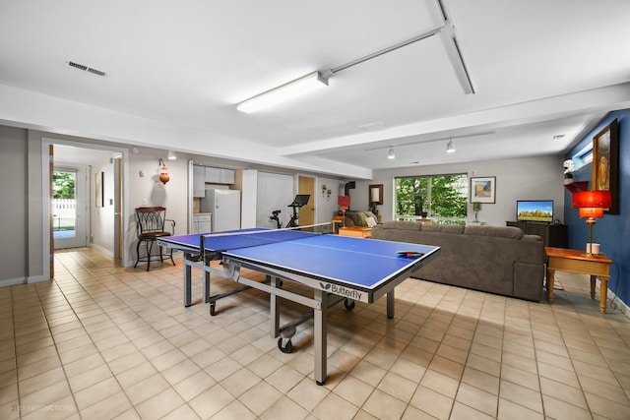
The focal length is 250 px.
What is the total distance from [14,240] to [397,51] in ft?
18.4

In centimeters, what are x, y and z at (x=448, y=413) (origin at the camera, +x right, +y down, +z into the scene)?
(80, 122, 153)

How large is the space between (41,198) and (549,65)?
664cm

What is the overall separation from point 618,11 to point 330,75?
6.79 ft

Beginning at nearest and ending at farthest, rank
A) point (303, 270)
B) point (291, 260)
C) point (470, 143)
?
1. point (303, 270)
2. point (291, 260)
3. point (470, 143)

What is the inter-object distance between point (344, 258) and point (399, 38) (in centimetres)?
183

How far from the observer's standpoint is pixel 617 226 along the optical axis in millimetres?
3191

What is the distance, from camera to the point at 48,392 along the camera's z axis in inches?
65.1

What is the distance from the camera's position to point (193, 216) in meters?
5.70

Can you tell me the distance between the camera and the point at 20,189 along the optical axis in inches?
146

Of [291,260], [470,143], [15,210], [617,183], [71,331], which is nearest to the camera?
[291,260]

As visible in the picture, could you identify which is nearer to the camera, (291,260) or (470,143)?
(291,260)

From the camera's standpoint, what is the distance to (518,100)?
10.4ft

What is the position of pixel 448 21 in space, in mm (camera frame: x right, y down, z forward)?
(947, -1342, 1806)

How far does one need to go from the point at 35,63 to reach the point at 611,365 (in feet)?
18.6

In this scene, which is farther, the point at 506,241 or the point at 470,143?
the point at 470,143

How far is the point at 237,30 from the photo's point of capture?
195 centimetres

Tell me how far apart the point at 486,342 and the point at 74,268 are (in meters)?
6.39

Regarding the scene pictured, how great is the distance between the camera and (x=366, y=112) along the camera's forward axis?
12.2ft

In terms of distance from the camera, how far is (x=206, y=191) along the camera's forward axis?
611cm

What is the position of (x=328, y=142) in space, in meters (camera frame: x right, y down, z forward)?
(0.28, -1.43, 5.34)

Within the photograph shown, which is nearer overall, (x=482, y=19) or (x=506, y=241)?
(x=482, y=19)

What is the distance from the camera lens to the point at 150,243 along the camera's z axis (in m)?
4.98
